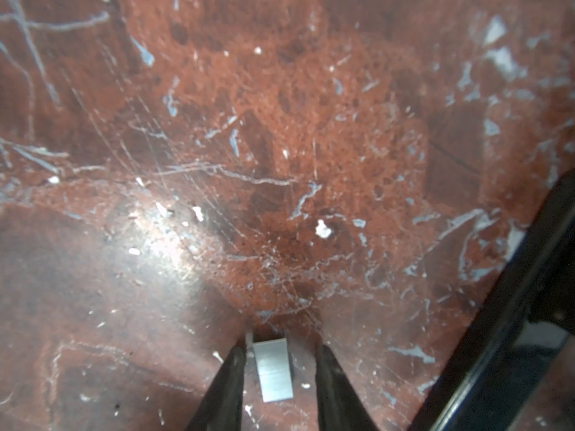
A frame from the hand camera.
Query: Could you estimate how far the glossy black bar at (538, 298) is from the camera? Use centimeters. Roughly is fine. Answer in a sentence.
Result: The image puts the glossy black bar at (538, 298) at a depth of 9 centimeters.
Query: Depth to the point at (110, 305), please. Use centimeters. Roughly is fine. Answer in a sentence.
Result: The distance from the camera to the point at (110, 305) is 9 centimeters.
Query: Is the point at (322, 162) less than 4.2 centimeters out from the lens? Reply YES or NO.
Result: NO
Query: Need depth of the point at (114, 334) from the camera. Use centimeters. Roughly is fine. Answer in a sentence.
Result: In camera coordinates, the point at (114, 334) has a depth of 9 centimeters.
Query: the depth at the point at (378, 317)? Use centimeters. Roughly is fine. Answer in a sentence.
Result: The camera depth at the point at (378, 317) is 10 centimeters.
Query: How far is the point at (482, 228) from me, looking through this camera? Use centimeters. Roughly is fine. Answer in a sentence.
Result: The estimated depth of the point at (482, 228) from the camera is 9 centimeters.
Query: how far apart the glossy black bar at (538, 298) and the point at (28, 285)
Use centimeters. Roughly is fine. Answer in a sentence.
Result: The distance from the glossy black bar at (538, 298) to the point at (28, 285) is 18 centimeters.
